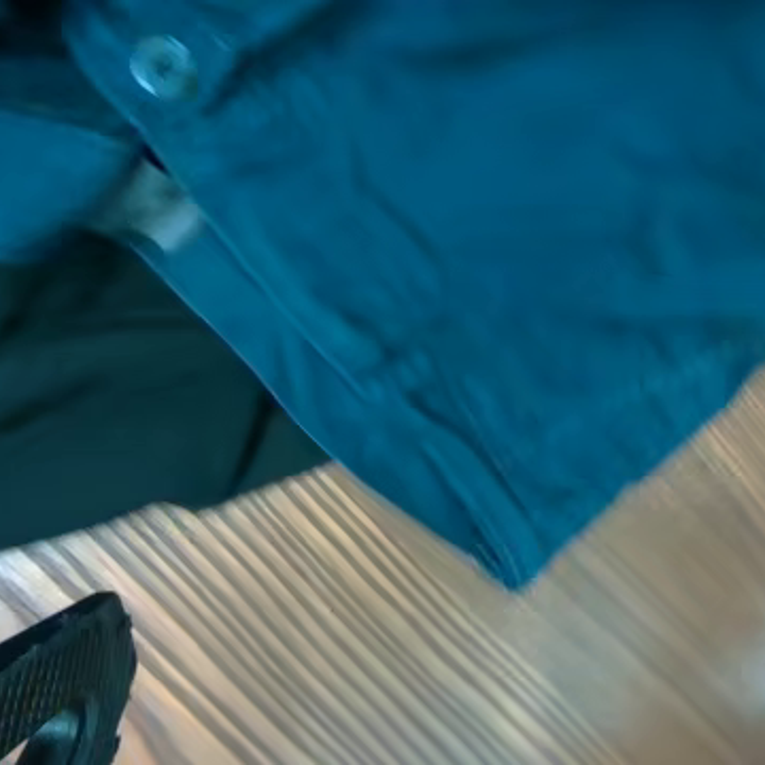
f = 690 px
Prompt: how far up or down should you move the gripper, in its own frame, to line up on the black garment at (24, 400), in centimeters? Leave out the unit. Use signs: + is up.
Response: -2.7

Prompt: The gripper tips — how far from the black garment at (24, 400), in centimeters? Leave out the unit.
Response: 18.4

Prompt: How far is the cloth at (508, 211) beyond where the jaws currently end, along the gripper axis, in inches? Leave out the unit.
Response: 6.6

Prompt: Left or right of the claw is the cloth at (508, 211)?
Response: right

